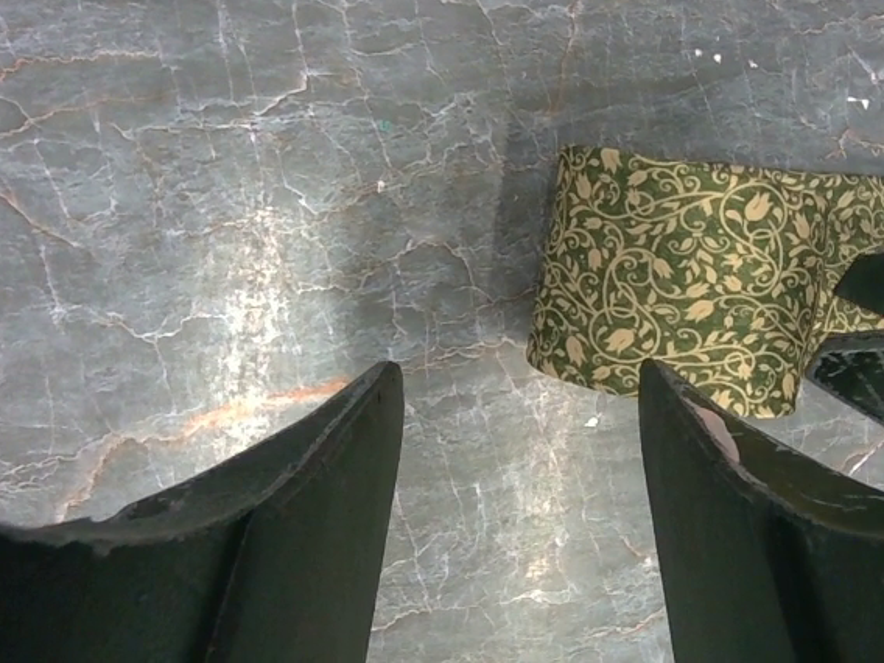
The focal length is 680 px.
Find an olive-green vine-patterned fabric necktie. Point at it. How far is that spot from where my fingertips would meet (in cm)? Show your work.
Where the fingertips would meet: at (518, 375), depth ≈ 14.9 cm
Olive-green vine-patterned fabric necktie: at (702, 251), depth ≈ 16.9 cm
Ahead = object depth − fingertip depth = 16.9 − 14.9 = 2.0 cm
Right of the fingertips ≈ 4.6 cm
Down from the fingertips ≈ -2.9 cm
Straight-line distance = √(ahead² + right² + down²) = √(2.0² + 4.6² + (-2.9)²) = 5.8 cm
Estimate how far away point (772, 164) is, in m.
0.238
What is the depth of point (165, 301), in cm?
20.0
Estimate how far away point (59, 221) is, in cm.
19.2
